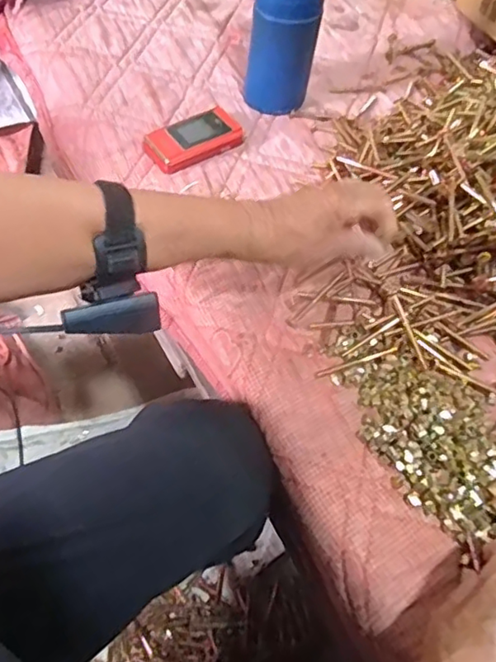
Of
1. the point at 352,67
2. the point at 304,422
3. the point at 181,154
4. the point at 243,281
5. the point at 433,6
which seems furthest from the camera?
the point at 433,6

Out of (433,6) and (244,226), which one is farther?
(433,6)

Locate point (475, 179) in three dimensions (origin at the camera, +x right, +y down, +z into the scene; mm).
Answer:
(203, -139, 538)

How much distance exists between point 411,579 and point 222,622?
461mm

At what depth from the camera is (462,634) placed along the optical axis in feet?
1.100

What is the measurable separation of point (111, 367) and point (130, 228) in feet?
2.204

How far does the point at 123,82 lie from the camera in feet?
2.206

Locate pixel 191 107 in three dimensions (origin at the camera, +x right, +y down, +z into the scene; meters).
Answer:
(-0.067, -0.265, 0.663)

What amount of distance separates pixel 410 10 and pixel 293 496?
70.7 centimetres

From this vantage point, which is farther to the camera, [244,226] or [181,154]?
[181,154]

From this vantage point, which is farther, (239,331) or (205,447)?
(239,331)

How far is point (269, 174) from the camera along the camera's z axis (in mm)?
612

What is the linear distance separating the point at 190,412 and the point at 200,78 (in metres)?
0.448

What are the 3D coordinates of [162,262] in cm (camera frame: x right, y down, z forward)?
(-6.1, -4.9, 40.2)

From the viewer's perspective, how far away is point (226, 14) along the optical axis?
0.775 meters

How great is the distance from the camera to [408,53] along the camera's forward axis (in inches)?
29.34

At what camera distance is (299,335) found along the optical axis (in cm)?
50.6

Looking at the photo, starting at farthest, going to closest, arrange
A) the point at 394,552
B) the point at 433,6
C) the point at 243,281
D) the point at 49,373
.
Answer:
1. the point at 49,373
2. the point at 433,6
3. the point at 243,281
4. the point at 394,552

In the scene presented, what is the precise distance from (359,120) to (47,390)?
24.47 inches

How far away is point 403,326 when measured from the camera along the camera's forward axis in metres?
0.500

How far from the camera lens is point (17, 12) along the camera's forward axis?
731mm

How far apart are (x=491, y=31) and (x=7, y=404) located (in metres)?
0.873

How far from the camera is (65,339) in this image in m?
1.011
